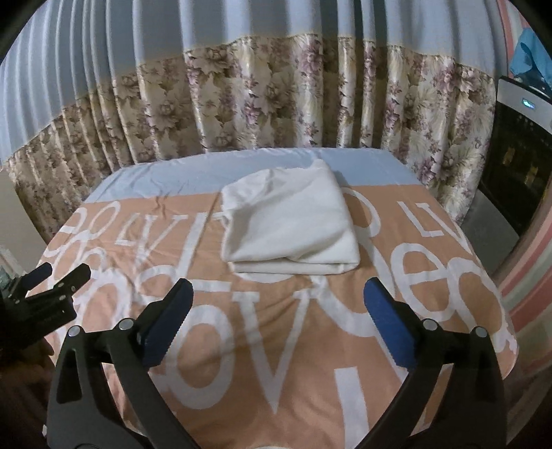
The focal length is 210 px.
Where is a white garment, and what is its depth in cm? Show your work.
Position in the image: (289, 225)
Opposite edges: (223, 237), (349, 211)
Apparent span = sqrt((349 - 223)**2 + (237 - 211)**2) = 129 px
Actual span ~ 18.9 cm
Distance = focal length * actual span / apparent span = 210 * 18.9 / 129 = 30.8 cm
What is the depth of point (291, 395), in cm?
16.5
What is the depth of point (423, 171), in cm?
69.6
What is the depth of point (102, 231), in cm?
38.9
